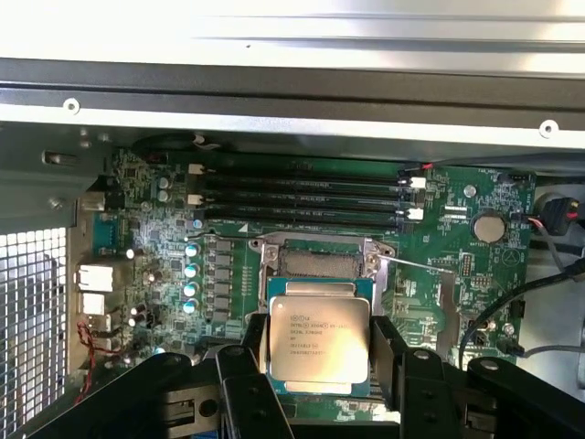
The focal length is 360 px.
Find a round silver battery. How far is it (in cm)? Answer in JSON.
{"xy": [489, 227], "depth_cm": 24.6}
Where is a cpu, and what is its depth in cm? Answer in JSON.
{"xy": [317, 334], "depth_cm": 14.0}
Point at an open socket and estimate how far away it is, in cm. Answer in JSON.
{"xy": [315, 260], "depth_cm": 25.5}
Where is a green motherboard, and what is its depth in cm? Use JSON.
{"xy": [449, 247], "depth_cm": 25.4}
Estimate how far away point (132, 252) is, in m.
0.260
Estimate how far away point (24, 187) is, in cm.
16.7
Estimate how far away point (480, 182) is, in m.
0.250
